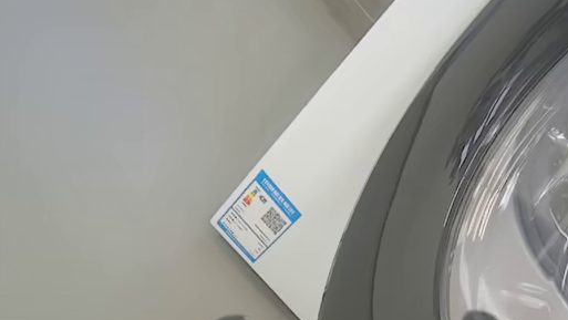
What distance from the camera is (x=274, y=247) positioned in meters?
0.64

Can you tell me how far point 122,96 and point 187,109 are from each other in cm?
9.3

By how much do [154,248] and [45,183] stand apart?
13.1 cm

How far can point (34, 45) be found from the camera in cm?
73.2

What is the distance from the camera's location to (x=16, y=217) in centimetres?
56.5

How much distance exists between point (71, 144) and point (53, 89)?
0.08 m

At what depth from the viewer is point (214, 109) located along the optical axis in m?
0.84

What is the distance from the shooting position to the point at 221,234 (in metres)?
0.67

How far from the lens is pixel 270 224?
2.053 ft

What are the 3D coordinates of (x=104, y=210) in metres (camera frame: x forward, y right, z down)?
(0.628, -0.197, 0.059)

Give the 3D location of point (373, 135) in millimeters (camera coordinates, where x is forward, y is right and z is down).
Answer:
(517, 88, -22)

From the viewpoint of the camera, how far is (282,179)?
59.6cm

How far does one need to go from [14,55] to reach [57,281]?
1.007 ft

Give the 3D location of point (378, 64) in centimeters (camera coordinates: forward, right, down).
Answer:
(49.7, 8.7, -8.5)

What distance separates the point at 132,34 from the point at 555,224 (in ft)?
2.13

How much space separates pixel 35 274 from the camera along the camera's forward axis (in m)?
0.54

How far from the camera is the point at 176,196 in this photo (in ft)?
2.28
